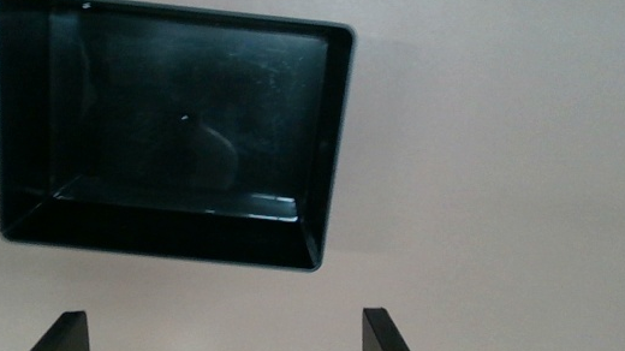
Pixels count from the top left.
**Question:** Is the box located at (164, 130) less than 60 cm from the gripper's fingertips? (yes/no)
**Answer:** yes

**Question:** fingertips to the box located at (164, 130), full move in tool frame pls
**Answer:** 9.0 cm to the left; 3.6 cm up; 37.0 cm forward

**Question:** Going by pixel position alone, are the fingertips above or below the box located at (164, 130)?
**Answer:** below

